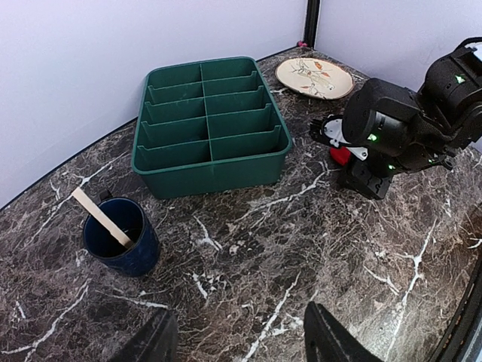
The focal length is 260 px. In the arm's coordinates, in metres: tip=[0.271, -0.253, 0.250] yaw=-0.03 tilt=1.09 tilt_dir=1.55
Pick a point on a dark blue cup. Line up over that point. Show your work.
Dark blue cup: at (137, 259)
Spot straight below the gripper: (243, 344)
Gap right in the picture ~ -0.127 m
Gap up in the picture ~ 0.094 m
Picture right, in the arm's axes = (cos(yaw), sin(yaw)) = (cos(-0.03), sin(-0.03)) = (1.000, -0.030)
Picture up, in the arm's axes = (-sin(yaw), cos(yaw)) = (0.030, 1.000)
Move = gap right * picture right + gap up * picture up = -0.127 * (1.000, -0.030) + 0.094 * (0.030, 1.000) = (-0.124, 0.098) m
Goal = tip + move = (0.271, -0.253) + (-0.124, 0.098) = (0.147, -0.155) m
Length of the move = sqrt((-0.124)**2 + 0.098**2) = 0.158 m
Lined up already (within 0.02 m)? 0.158 >= 0.02, so no
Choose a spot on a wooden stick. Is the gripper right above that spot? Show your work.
Wooden stick: at (102, 217)
Spot straight below the gripper: (243, 344)
Gap right in the picture ~ -0.180 m
Gap up in the picture ~ 0.141 m
Picture right, in the arm's axes = (cos(yaw), sin(yaw)) = (cos(-0.03), sin(-0.03)) = (1.000, -0.030)
Picture up, in the arm's axes = (-sin(yaw), cos(yaw)) = (0.030, 1.000)
Move = gap right * picture right + gap up * picture up = -0.180 * (1.000, -0.030) + 0.141 * (0.030, 1.000) = (-0.176, 0.146) m
Goal = tip + move = (0.271, -0.253) + (-0.176, 0.146) = (0.095, -0.107) m
Length of the move = sqrt((-0.176)**2 + 0.146**2) = 0.229 m
Lined up (within 0.02 m)? 0.229 >= 0.02, so no
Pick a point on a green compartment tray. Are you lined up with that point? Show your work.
Green compartment tray: at (219, 170)
Spot straight below the gripper: (243, 344)
Gap right in the picture ~ -0.028 m
Gap up in the picture ~ 0.224 m
Picture right, in the arm's axes = (cos(yaw), sin(yaw)) = (cos(-0.03), sin(-0.03)) = (1.000, -0.030)
Picture up, in the arm's axes = (-sin(yaw), cos(yaw)) = (0.030, 1.000)
Move = gap right * picture right + gap up * picture up = -0.028 * (1.000, -0.030) + 0.224 * (0.030, 1.000) = (-0.021, 0.225) m
Goal = tip + move = (0.271, -0.253) + (-0.021, 0.225) = (0.250, -0.028) m
Length of the move = sqrt((-0.021)**2 + 0.225**2) = 0.226 m
Lined up (within 0.02 m)? 0.226 >= 0.02, so no
